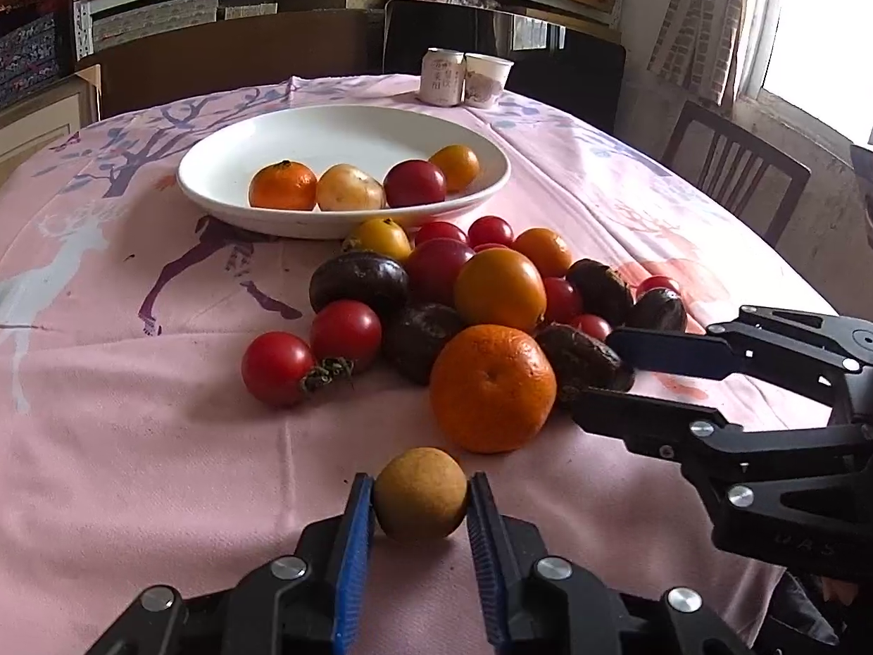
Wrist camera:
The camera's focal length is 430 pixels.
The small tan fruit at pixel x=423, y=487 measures 1.0 inches across.
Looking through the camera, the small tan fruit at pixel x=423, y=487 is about 4.4 inches away.
